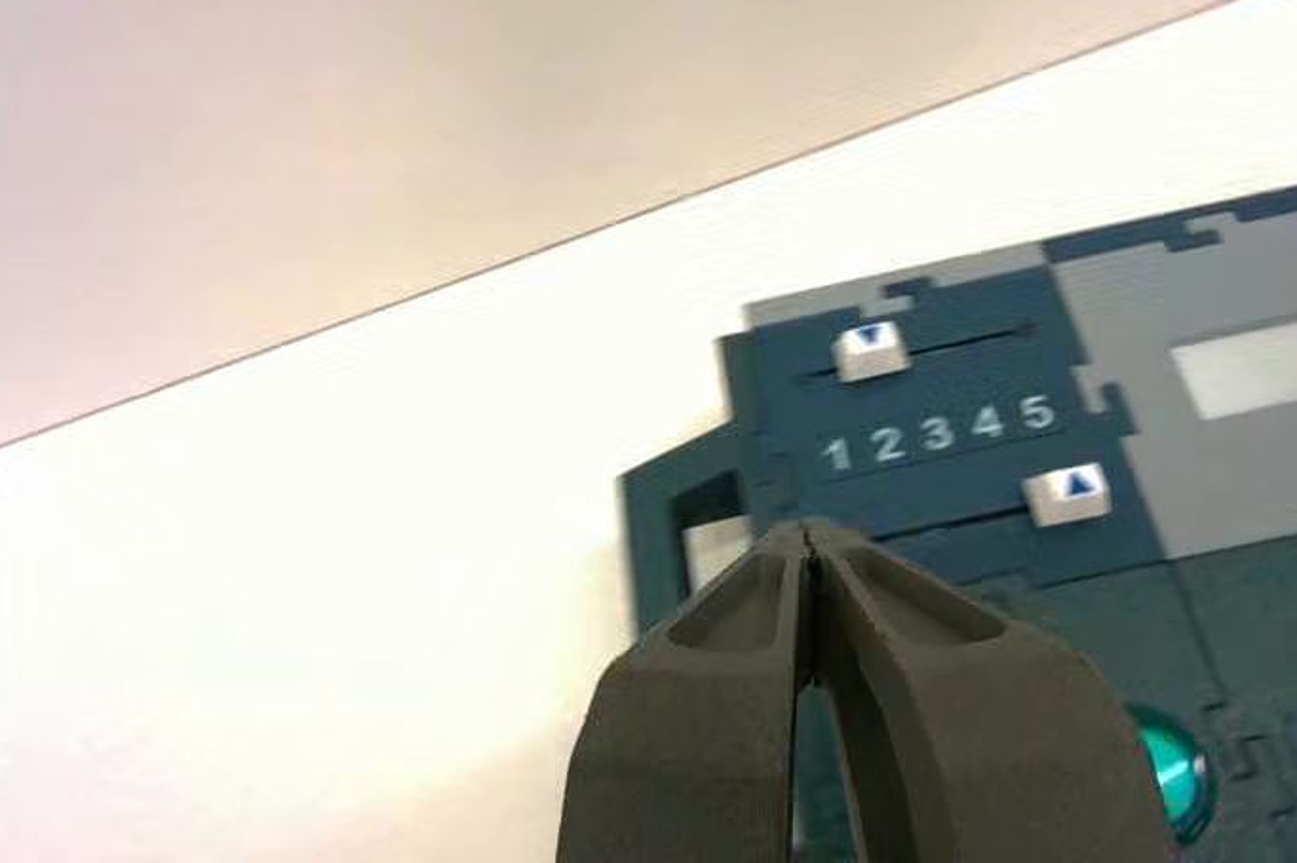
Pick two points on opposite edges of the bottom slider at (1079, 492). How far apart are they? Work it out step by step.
True span ≈ 2.0 cm
Endpoints: (1030, 505), (1107, 486)
Span in the image = √((1107 − 1030)² + (505 − 486)²) = 79 px
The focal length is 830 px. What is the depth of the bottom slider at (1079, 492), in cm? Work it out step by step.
Depth = focal length × true span / span in the image = 830 × 2.0 / 79 = 21.0 cm
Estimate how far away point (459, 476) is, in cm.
35.7
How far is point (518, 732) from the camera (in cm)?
30.6
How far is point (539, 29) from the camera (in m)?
0.32
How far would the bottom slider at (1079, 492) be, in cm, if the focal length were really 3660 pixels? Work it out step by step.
Depth = focal length × true span / span in the image = 3660 × 2.0 / 79 = 92.7 cm
